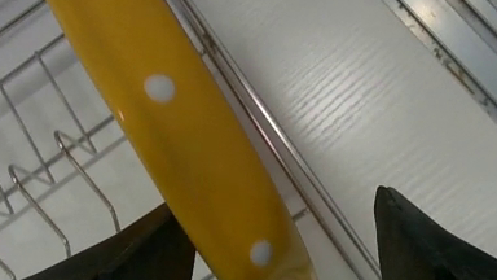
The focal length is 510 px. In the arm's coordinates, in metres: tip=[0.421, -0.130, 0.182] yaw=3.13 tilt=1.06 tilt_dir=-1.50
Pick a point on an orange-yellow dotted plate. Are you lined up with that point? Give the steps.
Orange-yellow dotted plate: at (159, 92)
Spot straight below the gripper: (286, 200)
Error right in the image ~ -0.022 m
Error up in the image ~ 0.022 m
Image right, in the arm's axes = (cos(yaw), sin(yaw)) = (cos(3.13), sin(3.13)) = (-1.000, 0.012)
Image up, in the arm's axes = (-sin(yaw), cos(yaw)) = (-0.012, -1.000)
Move = error right * image right + error up * image up = -0.022 * (-1.000, 0.012) + 0.022 * (-0.012, -1.000) = (0.022, -0.022) m
Target = tip + move = (0.421, -0.130) + (0.022, -0.022) = (0.443, -0.152) m
Length of the move = sqrt(0.022**2 + (-0.022)**2) = 0.031 m
Lined up (within 0.02 m)? 0.031 >= 0.02, so no
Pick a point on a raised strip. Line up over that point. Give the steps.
Raised strip: at (496, 66)
Spot straight below the gripper: (286, 200)
Error right in the image ~ 0.100 m
Error up in the image ~ 0.088 m
Image right, in the arm's axes = (cos(yaw), sin(yaw)) = (cos(3.13), sin(3.13)) = (-1.000, 0.012)
Image up, in the arm's axes = (-sin(yaw), cos(yaw)) = (-0.012, -1.000)
Move = error right * image right + error up * image up = 0.100 * (-1.000, 0.012) + 0.088 * (-0.012, -1.000) = (-0.101, -0.087) m
Target = tip + move = (0.421, -0.130) + (-0.101, -0.087) = (0.320, -0.217) m
Length of the move = sqrt((-0.101)**2 + (-0.087)**2) = 0.133 m
Lined up before moving (within 0.02 m)? 0.133 >= 0.02, so no
